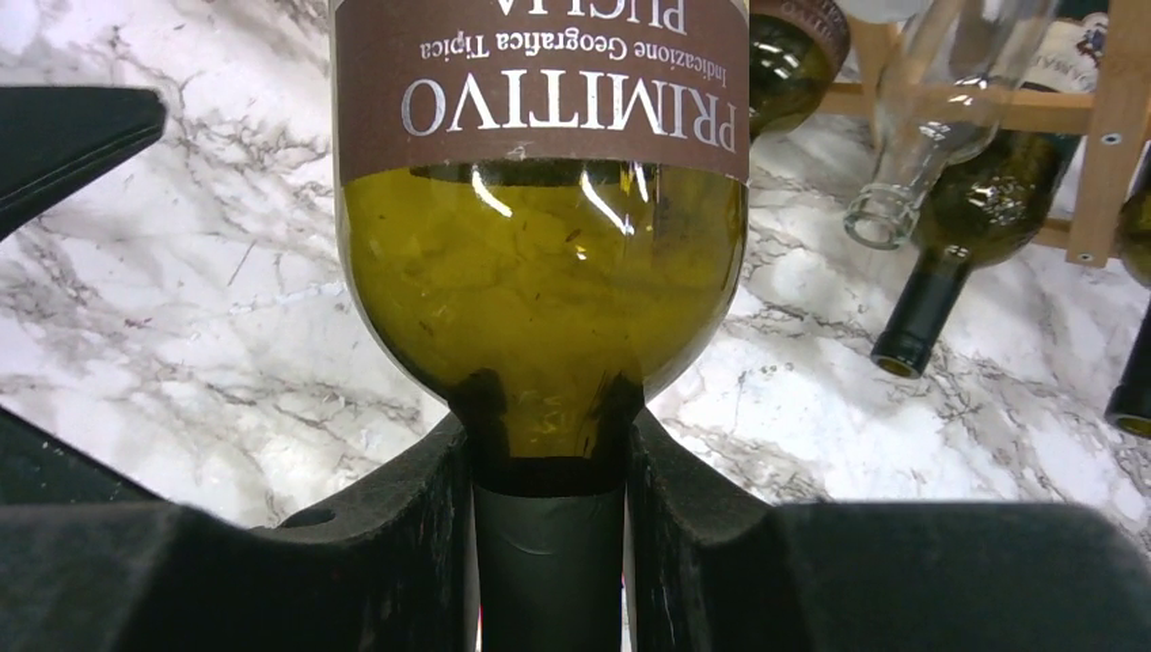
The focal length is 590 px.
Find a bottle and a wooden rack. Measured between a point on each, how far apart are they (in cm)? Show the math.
Bottle: pixel (540, 125), depth ≈ 8.8 cm
Wooden rack: pixel (1109, 116), depth ≈ 27.0 cm
Offset in the image plane ≈ 26.0 cm
Depth offset = 27.0 − 8.8 = 18.2 cm
Straight-line distance = √(offset in the image plane² + depth offset²) = √(26.0² + 18.2²) = 31.7 cm
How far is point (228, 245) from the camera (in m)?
0.360
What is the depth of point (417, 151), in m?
0.092
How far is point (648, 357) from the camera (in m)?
0.106
